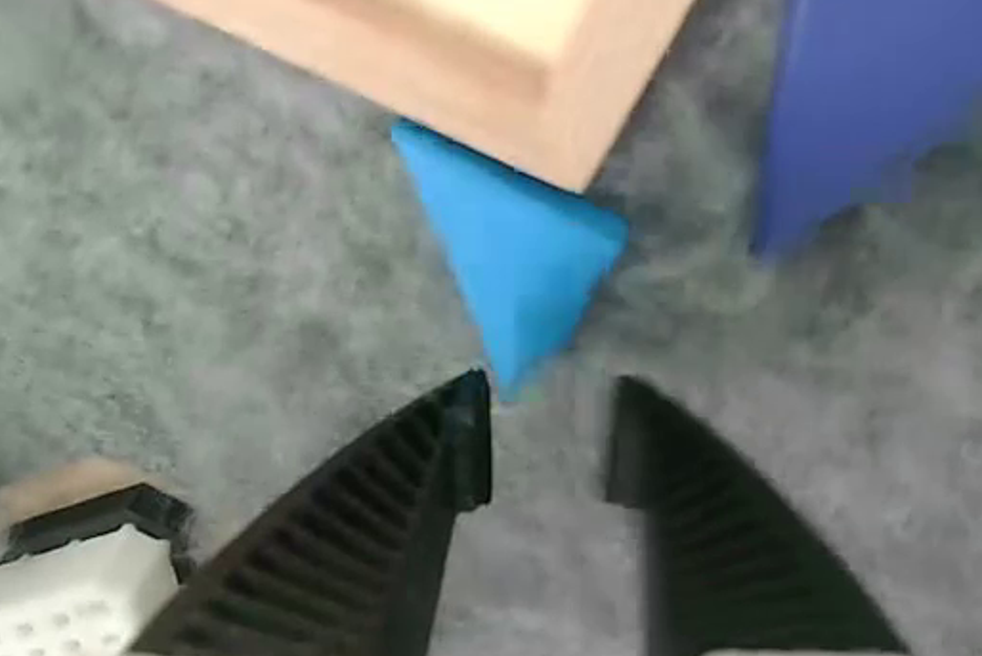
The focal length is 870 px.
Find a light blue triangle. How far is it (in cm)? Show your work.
Pixel: (516, 255)
Edges: (447, 261), (589, 200)
Size in the image = sqrt((589 - 447)^2 + (261 - 200)^2) = 155 px
True size: about 2.3 cm
Distance = focal length * true size / size in the image = 870 * 2.3 / 155 = 12.9 cm
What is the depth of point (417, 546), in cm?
9.8
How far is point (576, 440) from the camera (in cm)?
15.3
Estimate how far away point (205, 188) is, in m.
0.13
